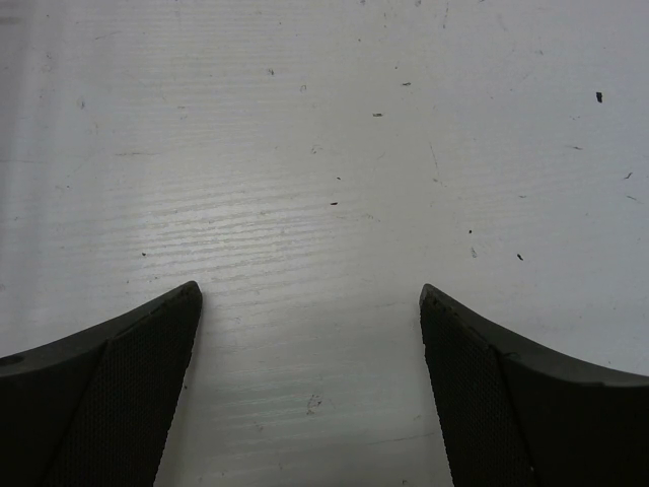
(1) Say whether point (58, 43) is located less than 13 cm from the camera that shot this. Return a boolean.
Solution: false
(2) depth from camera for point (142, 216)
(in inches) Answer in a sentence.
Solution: The estimated depth of point (142, 216) from the camera is 6.2 in.
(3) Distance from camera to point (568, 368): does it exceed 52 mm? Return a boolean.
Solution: true
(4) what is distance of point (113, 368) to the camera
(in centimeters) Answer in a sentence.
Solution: Seen from the camera, point (113, 368) lies at a depth of 9.0 cm.
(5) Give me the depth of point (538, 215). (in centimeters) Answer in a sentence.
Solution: Point (538, 215) lies at roughly 17.2 cm from the camera.
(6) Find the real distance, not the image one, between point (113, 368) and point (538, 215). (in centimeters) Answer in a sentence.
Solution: The Euclidean distance from point (113, 368) to point (538, 215) measures 16.9 cm.
